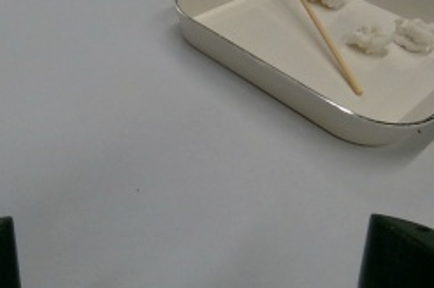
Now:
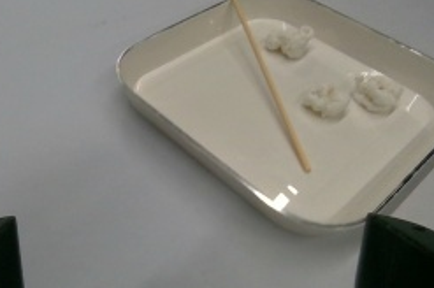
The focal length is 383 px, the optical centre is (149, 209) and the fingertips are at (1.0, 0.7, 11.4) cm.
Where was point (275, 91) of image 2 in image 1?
[322, 29]
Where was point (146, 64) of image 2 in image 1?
[202, 4]
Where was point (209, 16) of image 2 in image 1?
out of view
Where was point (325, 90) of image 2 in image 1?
[369, 28]
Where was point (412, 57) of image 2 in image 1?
out of view
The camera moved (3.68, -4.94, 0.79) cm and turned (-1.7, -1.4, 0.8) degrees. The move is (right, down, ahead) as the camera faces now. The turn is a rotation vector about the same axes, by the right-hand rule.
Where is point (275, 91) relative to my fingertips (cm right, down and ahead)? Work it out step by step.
Same point in image 1: (322, 29)
Lens distortion: small
With the camera's turn undone = (322, 29) rotated by (1.7, 1.4, -0.8) degrees = (333, 10)
Disparity in y = 10 - 91 = -81 px
Pixels from centre = 10 - 209 = -199 px
Depth = (focal length * move down - pixels from centre * move ahead) / disparity = (383 * (-4.94) - (-199) * 0.79) / (-81) = (-1892.02 - (-157.21)) / (-81) = -1734.81 / (-81) = 21.4 cm
Right of the camera = (x - centre x) * depth / focal length = (275 - 149) * 21.4 / 383 = 7.0 cm
Down from the camera = (y - centre y) * depth / focal length = (91 - 209) * 21.4 / 383 = -6.6 cm
Offset = (right, down, depth) - fingertips = (7.0, -6.6, 21.4) - (1.0, 0.7, 11.4) = (6.0, -7.3, 10.0) cm
Between the fingers? no
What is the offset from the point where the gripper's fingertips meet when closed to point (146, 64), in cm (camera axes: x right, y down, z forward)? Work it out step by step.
Same point in image 1: (202, 4)
Lens distortion: small
With the camera's turn undone = (202, 4) rotated by (1.7, 1.4, -0.8) degrees = (210, -12)
Disparity in y = -12 - 64 = -76 px
Pixels from centre = -12 - 209 = -221 px
Depth = (focal length * move down - pixels from centre * move ahead) / disparity = (383 * (-4.94) - (-221) * 0.79) / (-76) = (-1892.02 - (-174.59)) / (-76) = -1717.43 / (-76) = 22.6 cm
Right of the camera = (x - centre x) * depth / focal length = (146 - 149) * 22.6 / 383 = -0.2 cm
Down from the camera = (y - centre y) * depth / focal length = (64 - 209) * 22.6 / 383 = -8.6 cm
Offset = (right, down, depth) - fingertips = (-0.2, -8.6, 22.6) - (1.0, 0.7, 11.4) = (-1.2, -9.3, 11.2) cm
Between the fingers? no
